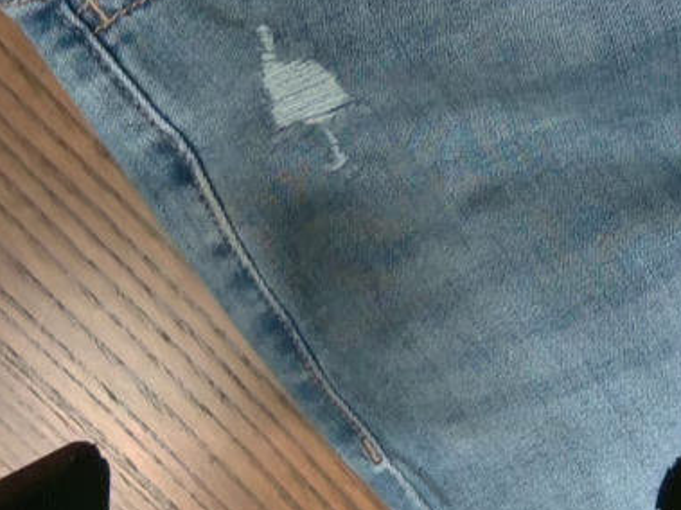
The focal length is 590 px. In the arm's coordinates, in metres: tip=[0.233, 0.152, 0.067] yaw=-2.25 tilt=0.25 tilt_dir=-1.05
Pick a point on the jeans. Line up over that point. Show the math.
Jeans: at (548, 180)
Going straight down, the gripper lands at: (360, 328)
Offset right in the image: about 0.053 m
Offset up in the image: about 0.043 m
Image right, in the arm's axes = (cos(yaw), sin(yaw)) = (cos(-2.25), sin(-2.25)) = (-0.628, -0.778)
Image up, in the arm's axes = (-sin(yaw), cos(yaw)) = (0.778, -0.628)
Move = offset right * image right + offset up * image up = 0.053 * (-0.628, -0.778) + 0.043 * (0.778, -0.628) = (0.000, -0.068) m
Goal = tip + move = (0.233, 0.152) + (0.000, -0.068) = (0.233, 0.084) m
Length of the move = sqrt(0.000^2 + (-0.068)^2) = 0.068 m
Lined up before moving (within 0.02 m)? 0.068 >= 0.02, so no
